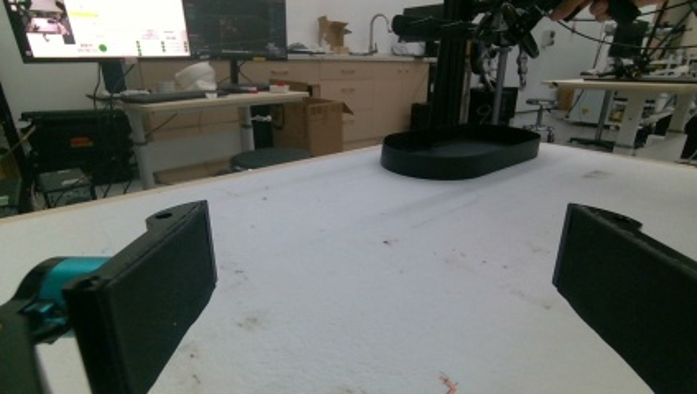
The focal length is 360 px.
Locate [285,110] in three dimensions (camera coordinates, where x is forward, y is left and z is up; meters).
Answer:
(2.486, 0.443, 0.602)

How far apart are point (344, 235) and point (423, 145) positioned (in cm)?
34.3

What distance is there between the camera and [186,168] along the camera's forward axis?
6.322 feet

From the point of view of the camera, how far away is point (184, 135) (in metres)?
1.916

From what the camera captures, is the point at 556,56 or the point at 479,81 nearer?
the point at 479,81

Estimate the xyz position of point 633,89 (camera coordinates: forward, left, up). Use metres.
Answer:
(1.620, -1.304, 0.494)

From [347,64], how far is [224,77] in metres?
1.218

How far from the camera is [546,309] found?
210 mm

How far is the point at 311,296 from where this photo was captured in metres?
0.222

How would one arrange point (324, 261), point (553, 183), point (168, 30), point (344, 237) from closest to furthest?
point (324, 261)
point (344, 237)
point (553, 183)
point (168, 30)

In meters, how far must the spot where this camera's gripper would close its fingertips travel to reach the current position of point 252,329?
0.120

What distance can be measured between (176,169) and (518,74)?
3403mm

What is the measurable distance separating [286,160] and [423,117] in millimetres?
2378

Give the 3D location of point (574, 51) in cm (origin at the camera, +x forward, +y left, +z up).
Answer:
(393.0, -250.7, 161.8)

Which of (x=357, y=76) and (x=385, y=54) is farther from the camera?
(x=385, y=54)

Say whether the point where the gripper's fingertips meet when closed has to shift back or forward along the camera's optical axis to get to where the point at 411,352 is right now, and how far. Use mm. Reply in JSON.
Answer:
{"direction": "forward", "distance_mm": 66}

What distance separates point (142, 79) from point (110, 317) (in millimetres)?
2413

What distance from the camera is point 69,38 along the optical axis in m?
1.305

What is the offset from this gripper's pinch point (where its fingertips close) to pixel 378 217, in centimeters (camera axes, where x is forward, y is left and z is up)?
(22.1, -1.9, -1.2)

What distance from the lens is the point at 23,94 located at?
225.9 centimetres

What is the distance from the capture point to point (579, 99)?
3.755m

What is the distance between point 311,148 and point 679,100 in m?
2.389

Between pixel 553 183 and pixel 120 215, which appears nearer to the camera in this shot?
pixel 120 215

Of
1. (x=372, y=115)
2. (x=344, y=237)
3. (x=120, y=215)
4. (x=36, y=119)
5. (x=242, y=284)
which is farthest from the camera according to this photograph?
(x=372, y=115)

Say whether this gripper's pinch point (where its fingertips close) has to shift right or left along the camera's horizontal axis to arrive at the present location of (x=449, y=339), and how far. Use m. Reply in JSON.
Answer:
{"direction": "right", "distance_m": 0.043}

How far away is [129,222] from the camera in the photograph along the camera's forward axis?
32.5cm

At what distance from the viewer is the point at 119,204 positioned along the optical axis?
0.367 metres
